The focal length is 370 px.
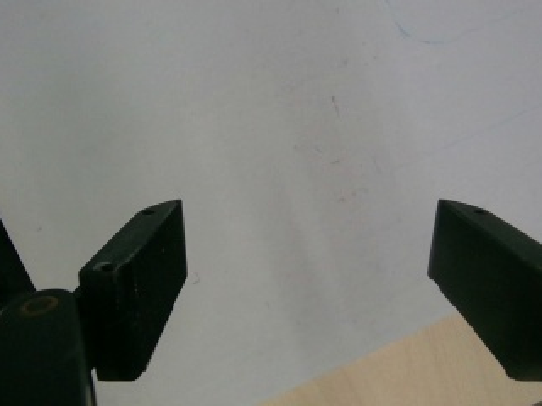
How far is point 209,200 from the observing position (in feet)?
0.84

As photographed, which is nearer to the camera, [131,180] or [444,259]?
[444,259]

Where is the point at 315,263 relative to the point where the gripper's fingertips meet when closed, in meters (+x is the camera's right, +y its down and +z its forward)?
(0.023, 0.038, 0.157)

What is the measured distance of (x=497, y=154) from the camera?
0.919ft

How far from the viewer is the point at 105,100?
245mm

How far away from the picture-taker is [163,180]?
0.25m

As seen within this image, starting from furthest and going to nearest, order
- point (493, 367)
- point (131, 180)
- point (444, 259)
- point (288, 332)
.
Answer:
point (493, 367) > point (288, 332) > point (131, 180) > point (444, 259)

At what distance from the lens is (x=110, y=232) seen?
25.1 cm

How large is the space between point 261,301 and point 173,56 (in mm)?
181

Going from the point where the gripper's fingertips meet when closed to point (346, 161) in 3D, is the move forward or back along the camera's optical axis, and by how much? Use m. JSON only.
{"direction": "forward", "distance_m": 0.154}

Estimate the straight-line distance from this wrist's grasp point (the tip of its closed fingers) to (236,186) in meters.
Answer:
0.15

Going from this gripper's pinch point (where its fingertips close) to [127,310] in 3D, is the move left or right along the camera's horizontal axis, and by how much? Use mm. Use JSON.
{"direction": "left", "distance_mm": 38}

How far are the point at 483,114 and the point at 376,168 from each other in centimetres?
9.4

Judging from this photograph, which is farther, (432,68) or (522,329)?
(432,68)

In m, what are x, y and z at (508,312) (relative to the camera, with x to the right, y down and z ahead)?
(0.050, 0.023, 0.076)

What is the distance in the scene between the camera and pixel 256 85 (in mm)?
255

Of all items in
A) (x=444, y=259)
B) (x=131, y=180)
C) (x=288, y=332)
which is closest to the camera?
(x=444, y=259)

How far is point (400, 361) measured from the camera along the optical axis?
28.3 centimetres

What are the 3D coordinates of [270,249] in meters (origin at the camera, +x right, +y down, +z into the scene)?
(0.000, 0.033, 0.265)

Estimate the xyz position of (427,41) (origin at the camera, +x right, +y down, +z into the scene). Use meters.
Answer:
(0.115, -0.118, 0.267)

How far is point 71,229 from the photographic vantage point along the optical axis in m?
0.25

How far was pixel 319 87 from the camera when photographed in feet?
0.85

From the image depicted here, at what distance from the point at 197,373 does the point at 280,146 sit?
6.83 inches

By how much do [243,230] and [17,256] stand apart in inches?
5.96

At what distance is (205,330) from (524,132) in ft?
0.93

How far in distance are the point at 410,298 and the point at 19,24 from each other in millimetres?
330

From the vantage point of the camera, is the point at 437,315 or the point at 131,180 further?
the point at 437,315
